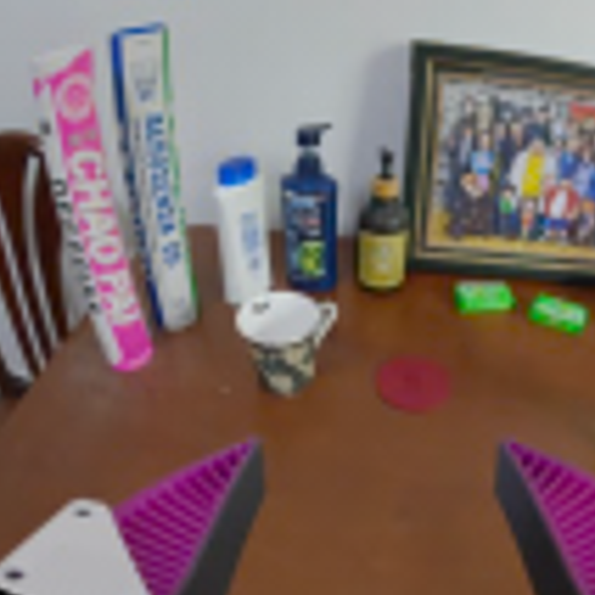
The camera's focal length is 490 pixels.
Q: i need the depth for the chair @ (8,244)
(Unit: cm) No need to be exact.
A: Approximately 86 cm.
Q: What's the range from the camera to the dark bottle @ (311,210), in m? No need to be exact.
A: Estimated at 0.65 m.
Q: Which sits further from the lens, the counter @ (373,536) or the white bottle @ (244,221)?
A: The white bottle is farther.
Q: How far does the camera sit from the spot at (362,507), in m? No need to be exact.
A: 0.45 m from the camera.
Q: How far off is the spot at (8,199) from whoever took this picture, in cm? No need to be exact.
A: Approximately 82 cm.
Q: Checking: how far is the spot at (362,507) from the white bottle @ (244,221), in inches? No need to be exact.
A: ~15 in
